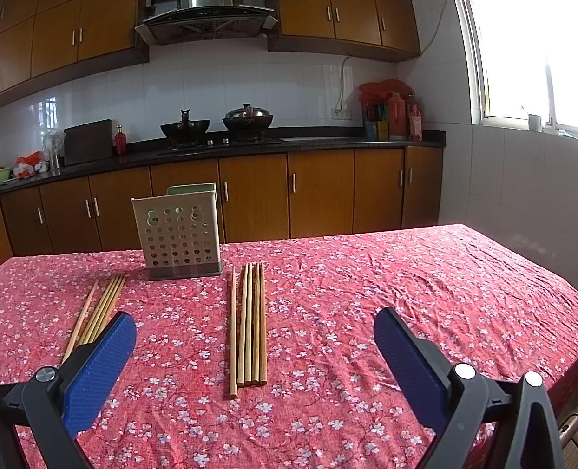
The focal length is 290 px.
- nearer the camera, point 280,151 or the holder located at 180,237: the holder located at 180,237
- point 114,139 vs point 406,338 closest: point 406,338
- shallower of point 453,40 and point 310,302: point 310,302
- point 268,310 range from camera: 37 cm
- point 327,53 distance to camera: 190 cm
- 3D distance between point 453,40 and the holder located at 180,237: 208 cm
